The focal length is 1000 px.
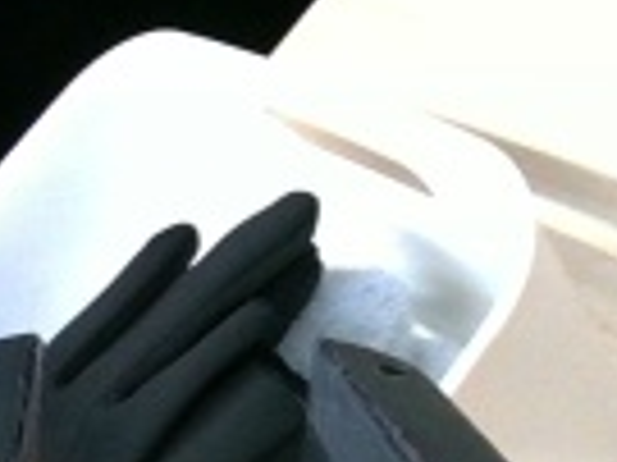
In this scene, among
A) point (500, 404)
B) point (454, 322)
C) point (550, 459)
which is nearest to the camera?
point (500, 404)

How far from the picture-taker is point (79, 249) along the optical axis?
1.166 feet

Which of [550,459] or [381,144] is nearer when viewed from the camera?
[550,459]

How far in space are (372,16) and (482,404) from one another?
0.270 m

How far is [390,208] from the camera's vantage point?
312 millimetres

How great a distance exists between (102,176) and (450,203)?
0.444 ft

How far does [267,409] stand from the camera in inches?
9.32

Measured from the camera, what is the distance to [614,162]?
0.333m

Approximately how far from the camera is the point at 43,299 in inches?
13.95

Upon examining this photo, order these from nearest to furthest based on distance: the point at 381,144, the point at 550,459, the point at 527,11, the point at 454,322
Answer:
the point at 550,459
the point at 381,144
the point at 454,322
the point at 527,11

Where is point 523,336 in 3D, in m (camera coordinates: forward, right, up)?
(0.205, 0.040, -0.021)

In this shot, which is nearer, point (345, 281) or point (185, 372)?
point (185, 372)

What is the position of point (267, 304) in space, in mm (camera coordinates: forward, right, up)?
(257, -11, -19)

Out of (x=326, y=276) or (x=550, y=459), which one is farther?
(x=326, y=276)

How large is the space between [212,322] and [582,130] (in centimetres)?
14.7

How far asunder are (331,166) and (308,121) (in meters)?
0.033

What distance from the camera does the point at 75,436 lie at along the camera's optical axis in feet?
0.811

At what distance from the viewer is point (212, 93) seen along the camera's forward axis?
327 mm

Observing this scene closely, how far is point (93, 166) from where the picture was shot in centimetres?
34.6

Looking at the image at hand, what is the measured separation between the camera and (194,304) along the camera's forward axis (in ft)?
0.874

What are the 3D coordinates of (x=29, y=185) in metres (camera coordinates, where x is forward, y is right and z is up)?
(0.336, -0.096, 0.017)

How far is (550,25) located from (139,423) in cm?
22.2

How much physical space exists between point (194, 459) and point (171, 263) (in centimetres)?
7.7
